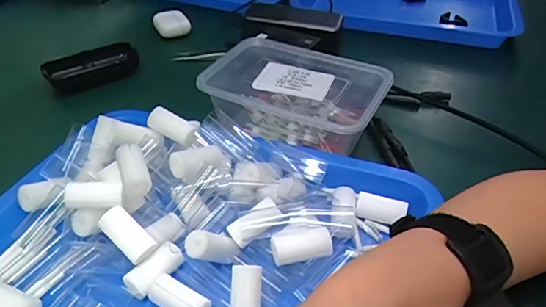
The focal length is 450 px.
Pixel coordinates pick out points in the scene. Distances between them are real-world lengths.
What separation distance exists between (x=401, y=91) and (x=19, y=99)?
0.44 metres

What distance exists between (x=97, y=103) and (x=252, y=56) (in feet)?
0.65

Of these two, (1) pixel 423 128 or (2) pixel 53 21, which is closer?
(1) pixel 423 128

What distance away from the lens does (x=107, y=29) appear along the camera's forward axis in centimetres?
66.7

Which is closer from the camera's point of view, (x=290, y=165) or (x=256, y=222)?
(x=256, y=222)

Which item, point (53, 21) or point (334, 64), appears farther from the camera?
point (53, 21)

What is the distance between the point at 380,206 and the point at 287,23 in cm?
28.6

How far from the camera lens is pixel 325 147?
0.44m

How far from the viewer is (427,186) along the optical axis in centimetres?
37.0

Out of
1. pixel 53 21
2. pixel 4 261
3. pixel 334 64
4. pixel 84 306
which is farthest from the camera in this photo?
pixel 53 21

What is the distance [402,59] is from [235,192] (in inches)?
14.28

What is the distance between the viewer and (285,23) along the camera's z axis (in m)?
0.56

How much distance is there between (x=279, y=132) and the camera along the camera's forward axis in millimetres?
455

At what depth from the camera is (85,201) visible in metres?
0.33

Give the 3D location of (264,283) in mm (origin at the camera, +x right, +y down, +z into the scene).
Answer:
(-6, 90, 311)

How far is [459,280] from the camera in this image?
0.24 m

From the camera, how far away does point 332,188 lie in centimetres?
38.5

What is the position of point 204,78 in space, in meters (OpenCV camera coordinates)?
(-0.066, -0.071, 0.430)

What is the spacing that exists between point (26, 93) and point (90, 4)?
0.27 metres

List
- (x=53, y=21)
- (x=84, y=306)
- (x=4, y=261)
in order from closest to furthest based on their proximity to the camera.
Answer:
1. (x=84, y=306)
2. (x=4, y=261)
3. (x=53, y=21)

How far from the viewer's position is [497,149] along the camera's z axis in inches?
17.37

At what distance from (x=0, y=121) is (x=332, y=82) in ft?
1.19

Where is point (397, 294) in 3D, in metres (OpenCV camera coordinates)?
(0.062, 0.070, 0.223)
